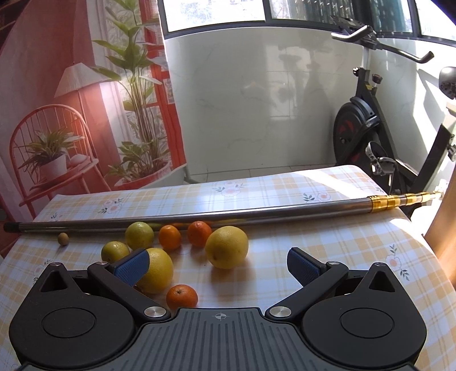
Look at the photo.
sensor-to-exercise bike located at [367, 125] distance	78 cm
the large yellow citrus located at [226, 247] grip opening	6 cm
the large yellow citrus located at [226, 247] observed depth	26 cm
the long metal pole located at [199, 218] depth	34 cm
